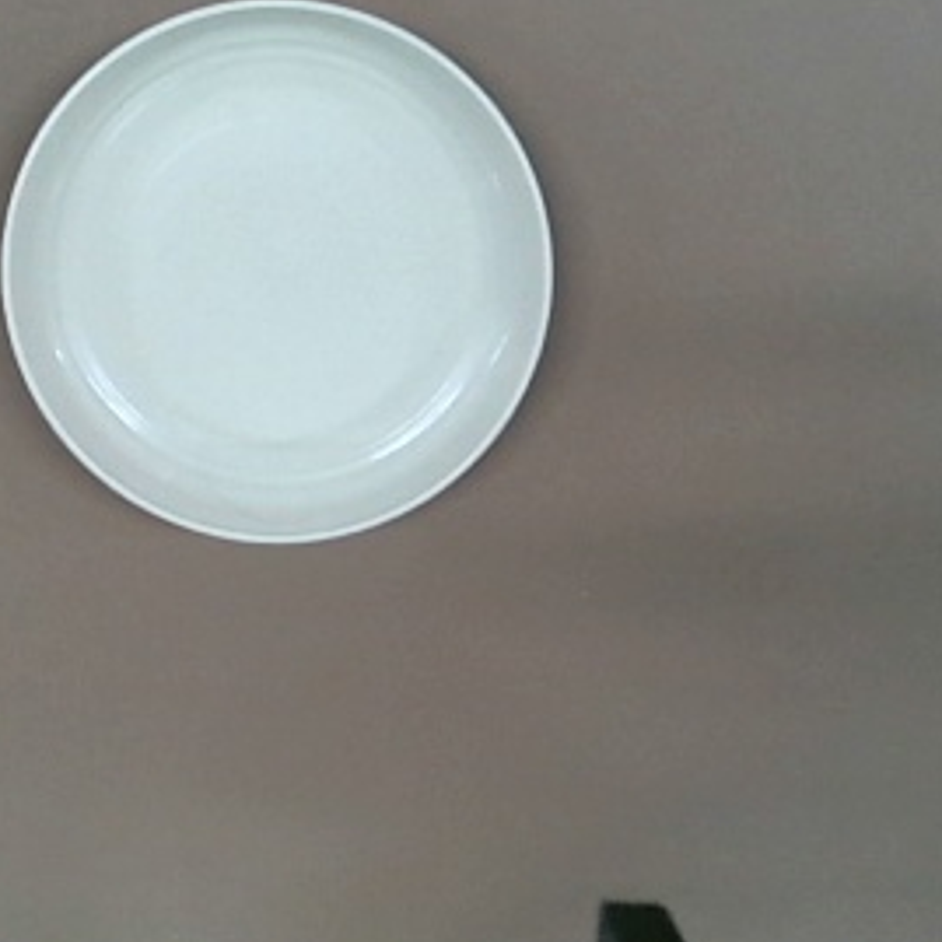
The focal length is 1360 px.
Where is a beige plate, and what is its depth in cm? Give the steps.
Pixel: (281, 271)
Edges: (1, 273), (555, 273)
Size in the image = 555 - 1 = 554 px
Physical size: about 20.0 cm
Distance from the camera = focal length * physical size / size in the image = 1360 * 20.0 / 554 = 49.1 cm
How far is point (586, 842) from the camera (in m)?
0.588
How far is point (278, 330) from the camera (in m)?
0.515
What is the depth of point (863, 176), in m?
0.500
